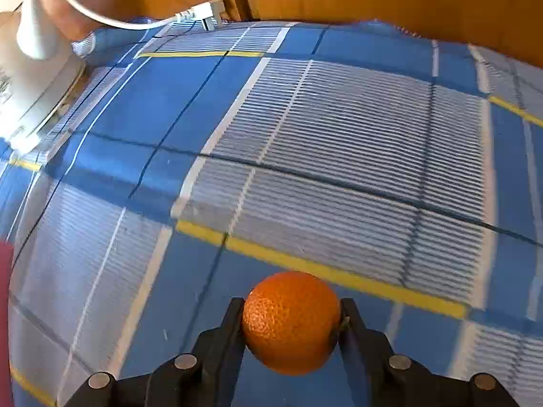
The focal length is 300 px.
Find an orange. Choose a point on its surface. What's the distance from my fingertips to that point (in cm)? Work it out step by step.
Where the fingertips would meet: at (294, 308), depth ≈ 12.9 cm
Orange: at (292, 322), depth ≈ 9.4 cm
Ahead = object depth - fingertip depth = 9.4 - 12.9 = -3.5 cm
Right of the fingertips ≈ -0.1 cm
Down from the fingertips ≈ -0.5 cm
Total distance = √(ahead² + right² + down²) = √((-3.5)² + (-0.1)² + (-0.5)²) = 3.5 cm
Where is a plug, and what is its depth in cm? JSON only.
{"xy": [206, 12], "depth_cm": 23.7}
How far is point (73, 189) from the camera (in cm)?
18.7
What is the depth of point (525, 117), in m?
0.157
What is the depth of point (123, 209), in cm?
17.3
